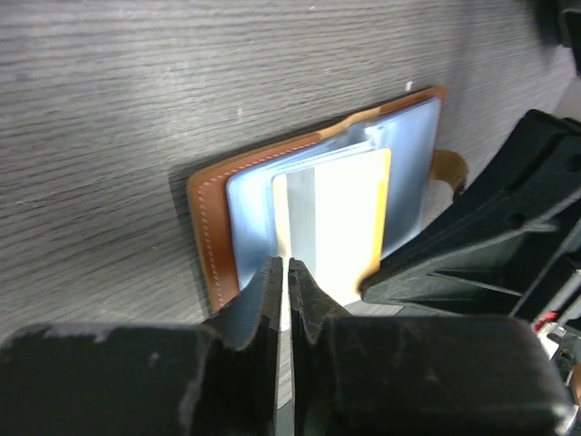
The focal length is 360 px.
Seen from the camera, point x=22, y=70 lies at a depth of 8 centimeters.
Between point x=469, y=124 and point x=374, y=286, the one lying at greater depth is point x=469, y=124.
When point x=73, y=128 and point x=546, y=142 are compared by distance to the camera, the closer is point x=73, y=128.
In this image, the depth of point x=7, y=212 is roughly 9 centimeters.
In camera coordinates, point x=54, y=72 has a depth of 8 centimeters.
